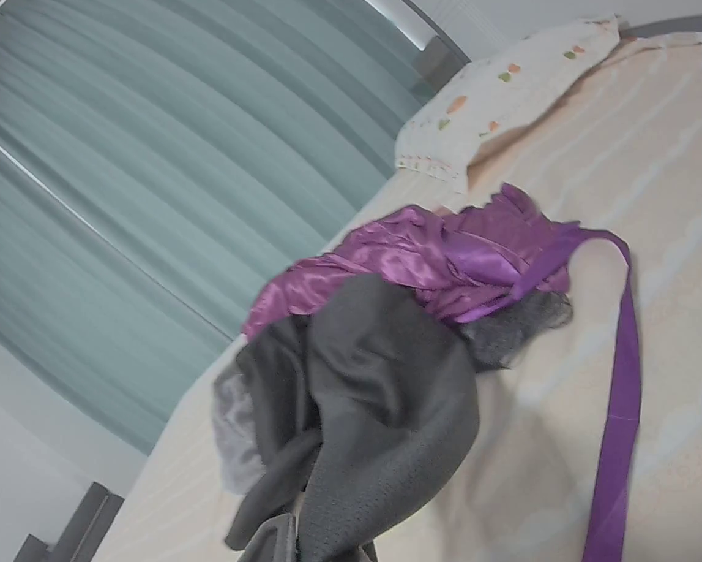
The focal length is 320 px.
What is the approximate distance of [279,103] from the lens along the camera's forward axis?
1.327 m

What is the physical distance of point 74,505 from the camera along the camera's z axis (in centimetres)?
148.7

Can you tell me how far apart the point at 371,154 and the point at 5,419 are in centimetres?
310.6

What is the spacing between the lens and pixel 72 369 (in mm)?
1775

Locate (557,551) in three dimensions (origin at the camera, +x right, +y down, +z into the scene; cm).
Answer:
(10.4, 11.5, 10.2)

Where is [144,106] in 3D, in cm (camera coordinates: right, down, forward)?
(-92.1, -88.4, 126.1)

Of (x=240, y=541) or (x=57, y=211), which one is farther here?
(x=57, y=211)

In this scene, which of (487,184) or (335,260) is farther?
(487,184)

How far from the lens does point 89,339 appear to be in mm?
1694

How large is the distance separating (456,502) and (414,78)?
1.570 meters

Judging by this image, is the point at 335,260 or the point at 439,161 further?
the point at 439,161

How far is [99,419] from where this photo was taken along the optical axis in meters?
1.966

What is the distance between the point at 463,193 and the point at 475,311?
306 millimetres

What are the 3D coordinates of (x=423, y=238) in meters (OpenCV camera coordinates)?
(0.070, -0.042, 0.313)

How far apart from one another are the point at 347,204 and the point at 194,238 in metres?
0.777

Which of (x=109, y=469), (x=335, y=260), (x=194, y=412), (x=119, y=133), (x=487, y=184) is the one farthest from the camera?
(x=109, y=469)

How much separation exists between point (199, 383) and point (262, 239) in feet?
2.542

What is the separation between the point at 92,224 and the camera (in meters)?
1.430

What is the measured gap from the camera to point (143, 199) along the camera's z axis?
1.416 m

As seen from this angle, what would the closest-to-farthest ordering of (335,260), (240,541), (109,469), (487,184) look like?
(240,541) < (335,260) < (487,184) < (109,469)

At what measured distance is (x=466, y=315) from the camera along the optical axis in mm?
272

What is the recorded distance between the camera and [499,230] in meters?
0.296

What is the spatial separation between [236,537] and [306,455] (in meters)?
0.095
